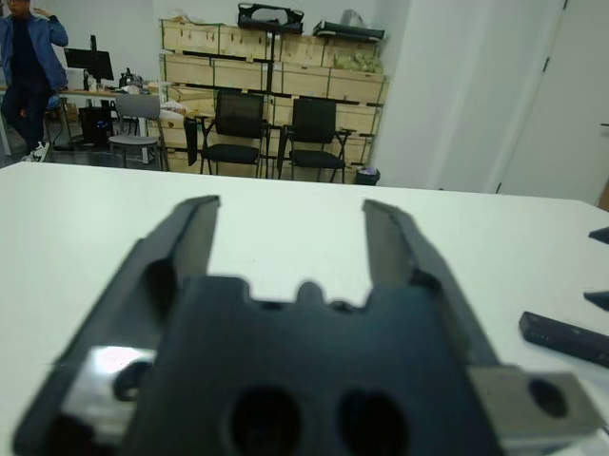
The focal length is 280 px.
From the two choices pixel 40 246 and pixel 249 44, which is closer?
pixel 40 246

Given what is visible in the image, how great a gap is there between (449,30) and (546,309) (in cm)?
278.8

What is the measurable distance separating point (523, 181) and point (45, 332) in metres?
3.277

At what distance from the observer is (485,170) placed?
2.703 meters

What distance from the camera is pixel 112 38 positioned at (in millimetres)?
2953

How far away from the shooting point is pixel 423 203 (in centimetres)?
62.6

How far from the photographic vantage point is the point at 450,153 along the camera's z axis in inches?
104.42

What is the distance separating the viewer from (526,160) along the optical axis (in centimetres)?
246.6

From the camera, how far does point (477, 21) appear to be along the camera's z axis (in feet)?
7.279

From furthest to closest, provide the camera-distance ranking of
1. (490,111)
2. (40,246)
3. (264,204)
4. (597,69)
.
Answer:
(490,111), (597,69), (264,204), (40,246)

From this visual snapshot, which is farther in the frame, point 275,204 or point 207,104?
point 207,104

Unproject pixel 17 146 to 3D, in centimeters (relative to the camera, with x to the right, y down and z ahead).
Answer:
(-287.4, -88.2, 292.3)

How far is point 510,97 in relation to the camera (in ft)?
7.996

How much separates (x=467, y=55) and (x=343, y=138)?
1197 millimetres

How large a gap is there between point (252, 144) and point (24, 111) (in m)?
1.902

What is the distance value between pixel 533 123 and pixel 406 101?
3.659ft

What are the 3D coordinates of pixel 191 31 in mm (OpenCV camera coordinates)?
(-823, -1699, 2397)

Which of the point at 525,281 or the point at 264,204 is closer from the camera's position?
the point at 525,281

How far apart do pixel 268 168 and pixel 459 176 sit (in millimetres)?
1852

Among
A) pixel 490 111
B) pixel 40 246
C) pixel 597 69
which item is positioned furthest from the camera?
pixel 490 111

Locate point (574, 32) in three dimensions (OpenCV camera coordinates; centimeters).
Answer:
(222.7, -153.3, 204.0)

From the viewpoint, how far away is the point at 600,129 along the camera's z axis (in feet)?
6.230

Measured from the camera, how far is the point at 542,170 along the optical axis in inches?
91.61
